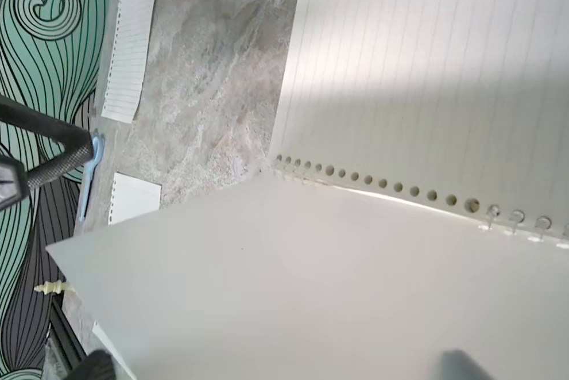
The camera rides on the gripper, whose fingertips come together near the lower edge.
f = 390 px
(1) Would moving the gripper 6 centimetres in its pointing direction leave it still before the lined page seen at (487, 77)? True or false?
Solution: True
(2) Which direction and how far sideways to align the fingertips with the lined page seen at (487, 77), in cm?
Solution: 10.4 right
